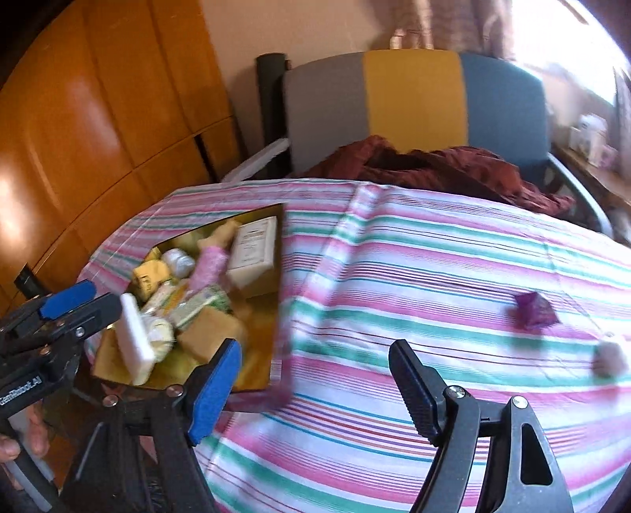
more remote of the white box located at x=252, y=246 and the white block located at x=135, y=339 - the white box
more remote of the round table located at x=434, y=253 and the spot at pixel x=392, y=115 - the spot at pixel x=392, y=115
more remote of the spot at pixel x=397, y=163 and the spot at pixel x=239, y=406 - the spot at pixel x=397, y=163
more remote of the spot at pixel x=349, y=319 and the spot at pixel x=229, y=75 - the spot at pixel x=229, y=75
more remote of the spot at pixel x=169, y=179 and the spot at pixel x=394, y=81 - the spot at pixel x=169, y=179
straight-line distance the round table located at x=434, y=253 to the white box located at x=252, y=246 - 23.5 centimeters
